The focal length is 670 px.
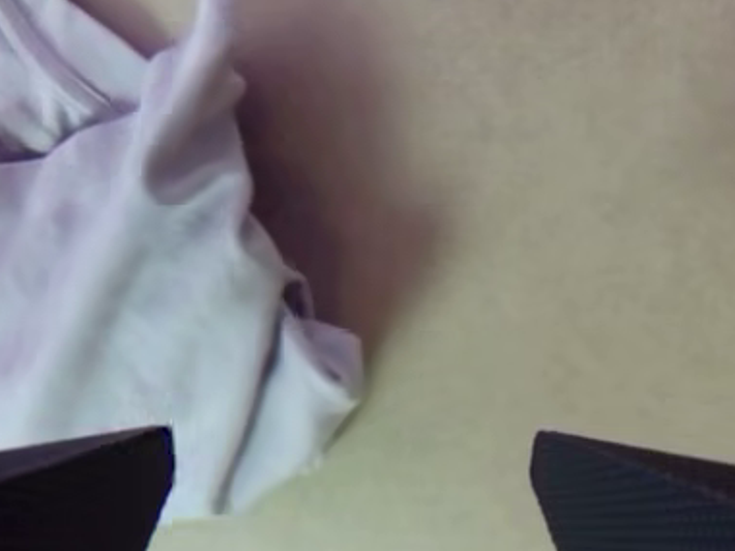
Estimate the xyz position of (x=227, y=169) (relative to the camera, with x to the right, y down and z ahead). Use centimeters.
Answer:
(-3.3, -2.5, 15.2)

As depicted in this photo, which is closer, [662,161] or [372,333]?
[662,161]

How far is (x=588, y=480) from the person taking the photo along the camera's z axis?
3.65 inches

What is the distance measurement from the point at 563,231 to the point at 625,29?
0.172 feet

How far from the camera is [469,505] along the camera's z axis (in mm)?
178

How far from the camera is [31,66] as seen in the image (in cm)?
19.1

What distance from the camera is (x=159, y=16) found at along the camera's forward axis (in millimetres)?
191

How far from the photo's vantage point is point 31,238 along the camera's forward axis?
7.17 inches

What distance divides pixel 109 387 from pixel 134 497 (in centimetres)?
7.9

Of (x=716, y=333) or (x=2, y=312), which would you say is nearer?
(x=716, y=333)

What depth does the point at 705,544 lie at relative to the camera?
0.207 ft

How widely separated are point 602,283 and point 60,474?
0.422 feet

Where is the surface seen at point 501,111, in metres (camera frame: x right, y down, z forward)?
(0.033, -0.041, 0.159)

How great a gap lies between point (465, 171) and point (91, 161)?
0.336ft

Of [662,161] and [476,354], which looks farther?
[476,354]

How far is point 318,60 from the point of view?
6.87 inches

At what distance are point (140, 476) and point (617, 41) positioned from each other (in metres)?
0.14

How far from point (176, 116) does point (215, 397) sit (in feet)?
0.23

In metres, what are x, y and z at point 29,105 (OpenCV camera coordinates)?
(-0.111, -0.056, 0.194)

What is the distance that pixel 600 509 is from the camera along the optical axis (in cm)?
8.9

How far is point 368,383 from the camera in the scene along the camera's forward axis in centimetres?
18.3
